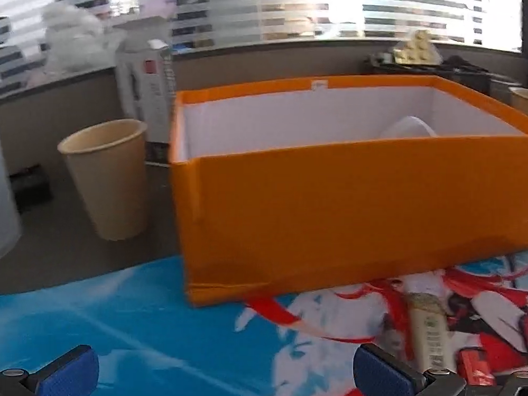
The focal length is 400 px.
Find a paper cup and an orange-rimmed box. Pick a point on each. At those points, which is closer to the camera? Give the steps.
Paper cup: at (104, 155), depth ≈ 29.3 cm
Orange-rimmed box: at (292, 196), depth ≈ 21.8 cm
Comparison: 21.8 < 29.3
Closer to the camera: orange-rimmed box
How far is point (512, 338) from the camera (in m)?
0.20
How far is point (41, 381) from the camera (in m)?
0.09
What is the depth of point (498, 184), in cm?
22.6
